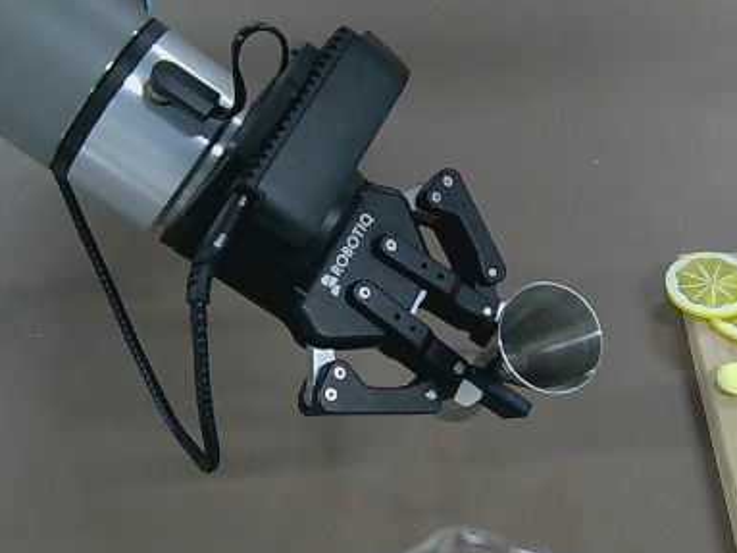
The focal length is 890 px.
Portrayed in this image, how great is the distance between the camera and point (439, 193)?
0.391m

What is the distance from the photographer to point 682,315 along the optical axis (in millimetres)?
581

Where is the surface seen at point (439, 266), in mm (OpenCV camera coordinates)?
(30, -4, 379)

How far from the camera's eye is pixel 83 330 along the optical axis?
2.033 feet

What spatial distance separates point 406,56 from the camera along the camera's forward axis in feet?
2.663

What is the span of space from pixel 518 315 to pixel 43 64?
214mm

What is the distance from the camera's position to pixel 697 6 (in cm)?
83.2

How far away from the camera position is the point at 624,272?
0.621 meters

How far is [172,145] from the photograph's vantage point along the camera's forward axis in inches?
13.52

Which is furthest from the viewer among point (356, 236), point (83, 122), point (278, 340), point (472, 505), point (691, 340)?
point (278, 340)

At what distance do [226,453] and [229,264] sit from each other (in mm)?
217

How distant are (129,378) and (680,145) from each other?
45.6 centimetres

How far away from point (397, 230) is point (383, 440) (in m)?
0.210

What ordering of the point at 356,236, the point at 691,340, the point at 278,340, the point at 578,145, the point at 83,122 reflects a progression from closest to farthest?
the point at 83,122 → the point at 356,236 → the point at 691,340 → the point at 278,340 → the point at 578,145

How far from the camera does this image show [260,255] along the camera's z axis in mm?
356

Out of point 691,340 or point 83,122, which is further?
point 691,340

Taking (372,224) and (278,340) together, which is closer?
(372,224)

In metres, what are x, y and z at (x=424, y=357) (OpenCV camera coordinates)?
(0.024, 0.035, 0.377)

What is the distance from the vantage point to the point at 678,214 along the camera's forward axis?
655 mm

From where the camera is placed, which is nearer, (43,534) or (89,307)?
(43,534)

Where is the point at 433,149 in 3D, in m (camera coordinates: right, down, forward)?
(0.053, -0.102, 0.723)

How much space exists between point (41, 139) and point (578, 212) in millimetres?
427

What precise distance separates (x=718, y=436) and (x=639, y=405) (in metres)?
0.052
